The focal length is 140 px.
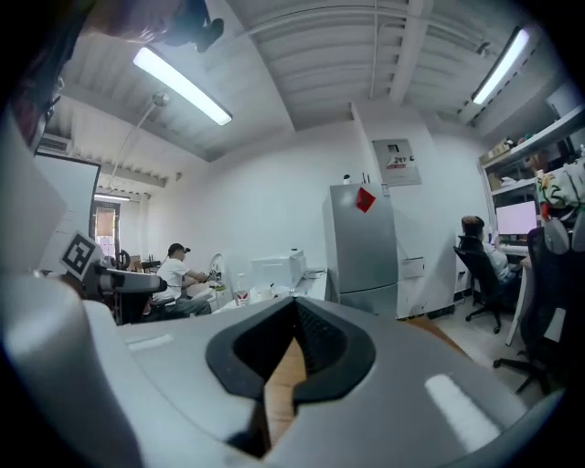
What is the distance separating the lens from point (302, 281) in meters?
1.10

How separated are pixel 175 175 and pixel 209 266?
7.680 ft

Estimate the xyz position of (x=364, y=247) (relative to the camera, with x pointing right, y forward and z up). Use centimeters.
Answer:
(52.7, 96.9, -12.3)

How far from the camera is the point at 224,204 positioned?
1982 mm

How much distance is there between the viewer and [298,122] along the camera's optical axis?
5.640ft

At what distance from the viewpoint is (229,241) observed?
1.93m

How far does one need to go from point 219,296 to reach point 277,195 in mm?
1372

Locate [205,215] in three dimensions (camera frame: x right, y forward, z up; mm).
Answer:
(-1504, 2090, 265)

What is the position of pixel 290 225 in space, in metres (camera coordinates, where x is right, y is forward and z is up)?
(-0.048, 1.679, 0.069)

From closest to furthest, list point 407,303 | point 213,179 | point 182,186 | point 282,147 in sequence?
1. point 407,303
2. point 282,147
3. point 213,179
4. point 182,186

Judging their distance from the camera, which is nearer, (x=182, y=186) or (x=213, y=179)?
(x=213, y=179)

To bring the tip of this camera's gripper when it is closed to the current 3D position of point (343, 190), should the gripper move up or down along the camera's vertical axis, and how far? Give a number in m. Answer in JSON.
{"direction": "up", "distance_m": 0.362}

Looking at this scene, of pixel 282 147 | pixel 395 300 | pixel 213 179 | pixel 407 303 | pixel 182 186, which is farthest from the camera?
pixel 182 186

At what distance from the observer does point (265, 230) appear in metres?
1.77

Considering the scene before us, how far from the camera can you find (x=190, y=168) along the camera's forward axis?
7.582ft

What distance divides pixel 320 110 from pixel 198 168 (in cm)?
236.1

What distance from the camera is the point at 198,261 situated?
2.12 meters

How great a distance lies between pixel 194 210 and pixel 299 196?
1952 millimetres

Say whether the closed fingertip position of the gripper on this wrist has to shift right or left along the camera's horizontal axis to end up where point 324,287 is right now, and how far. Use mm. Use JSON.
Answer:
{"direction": "right", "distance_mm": 220}

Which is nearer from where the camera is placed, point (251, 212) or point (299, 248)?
point (299, 248)

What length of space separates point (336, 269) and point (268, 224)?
3.504ft

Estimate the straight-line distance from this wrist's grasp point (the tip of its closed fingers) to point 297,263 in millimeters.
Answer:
927

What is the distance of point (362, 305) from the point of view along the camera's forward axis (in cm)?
94.6

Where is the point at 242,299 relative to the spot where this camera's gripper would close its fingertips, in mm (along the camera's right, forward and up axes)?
(-245, 506, -283)

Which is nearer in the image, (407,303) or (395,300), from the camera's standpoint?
(395,300)

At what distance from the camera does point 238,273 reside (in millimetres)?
1887

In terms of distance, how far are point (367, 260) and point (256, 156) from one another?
1959 mm
